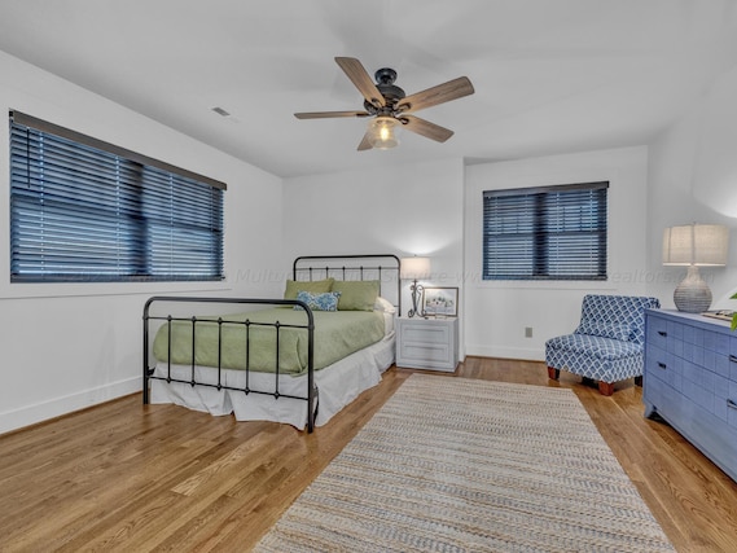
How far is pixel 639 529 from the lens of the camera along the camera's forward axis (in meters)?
1.48

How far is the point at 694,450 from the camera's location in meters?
2.15

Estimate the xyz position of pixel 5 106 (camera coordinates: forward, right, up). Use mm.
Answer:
(2519, -2433, 1142)

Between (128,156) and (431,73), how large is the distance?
2.70 meters

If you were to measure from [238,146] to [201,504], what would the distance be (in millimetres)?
3556

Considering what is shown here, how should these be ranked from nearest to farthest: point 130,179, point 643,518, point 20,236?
point 643,518, point 20,236, point 130,179

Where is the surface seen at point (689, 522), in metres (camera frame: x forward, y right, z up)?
(1.53, 1.43, -1.10)

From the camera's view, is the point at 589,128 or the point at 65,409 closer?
the point at 65,409

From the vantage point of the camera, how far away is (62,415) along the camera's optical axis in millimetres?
2811

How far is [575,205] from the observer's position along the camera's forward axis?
420 cm

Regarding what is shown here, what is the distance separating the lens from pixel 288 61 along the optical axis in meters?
2.43

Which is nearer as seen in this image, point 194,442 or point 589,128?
point 194,442

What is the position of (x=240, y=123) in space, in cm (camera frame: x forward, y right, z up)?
(347, -121, 146)

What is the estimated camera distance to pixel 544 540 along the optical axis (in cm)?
144

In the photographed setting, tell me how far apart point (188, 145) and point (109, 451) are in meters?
2.95

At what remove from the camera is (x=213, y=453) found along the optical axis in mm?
2199

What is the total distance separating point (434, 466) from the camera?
2.01 m

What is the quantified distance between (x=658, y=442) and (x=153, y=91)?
14.6ft

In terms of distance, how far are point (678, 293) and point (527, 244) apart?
2071 millimetres

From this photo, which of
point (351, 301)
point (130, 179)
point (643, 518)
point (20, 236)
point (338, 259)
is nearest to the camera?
point (643, 518)

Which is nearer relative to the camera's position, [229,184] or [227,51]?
[227,51]

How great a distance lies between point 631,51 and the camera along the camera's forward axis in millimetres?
2234

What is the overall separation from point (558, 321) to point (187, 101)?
451 cm
